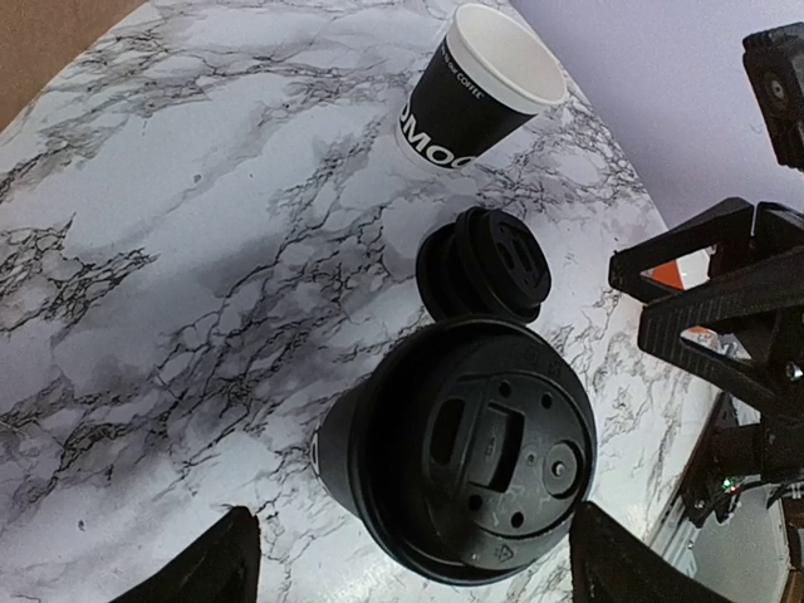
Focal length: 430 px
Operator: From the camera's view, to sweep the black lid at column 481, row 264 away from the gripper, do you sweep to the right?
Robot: yes
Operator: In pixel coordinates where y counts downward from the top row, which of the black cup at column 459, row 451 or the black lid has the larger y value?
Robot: the black cup
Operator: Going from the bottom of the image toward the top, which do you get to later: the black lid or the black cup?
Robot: the black lid
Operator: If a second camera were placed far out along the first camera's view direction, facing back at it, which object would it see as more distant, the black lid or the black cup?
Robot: the black cup
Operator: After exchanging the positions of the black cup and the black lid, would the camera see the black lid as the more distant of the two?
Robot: no
